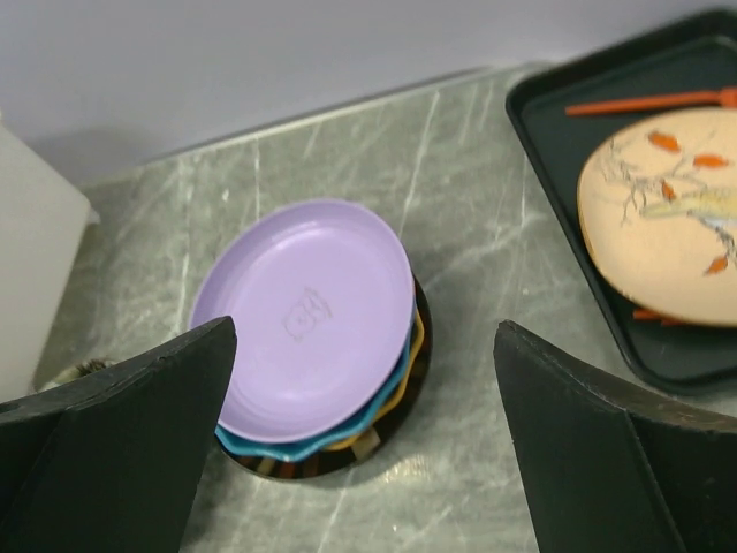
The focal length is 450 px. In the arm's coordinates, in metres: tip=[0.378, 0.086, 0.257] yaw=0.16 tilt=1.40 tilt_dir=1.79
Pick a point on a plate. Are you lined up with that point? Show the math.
Plate: at (313, 285)
Where the gripper would land if it went straight down: (474, 444)
Error right in the image ~ -0.111 m
Error up in the image ~ 0.122 m
Image right, in the arm's axes = (cos(yaw), sin(yaw)) = (cos(0.16), sin(0.16)) = (0.987, 0.159)
Image up, in the arm's axes = (-sin(yaw), cos(yaw)) = (-0.159, 0.987)
Move = error right * image right + error up * image up = -0.111 * (0.987, 0.159) + 0.122 * (-0.159, 0.987) = (-0.129, 0.103) m
New position = tip + move = (0.378, 0.086) + (-0.129, 0.103) = (0.249, 0.189) m
Distance to move = sqrt((-0.129)**2 + 0.103**2) = 0.165 m
Lined up (within 0.02 m)? 0.165 >= 0.02, so no
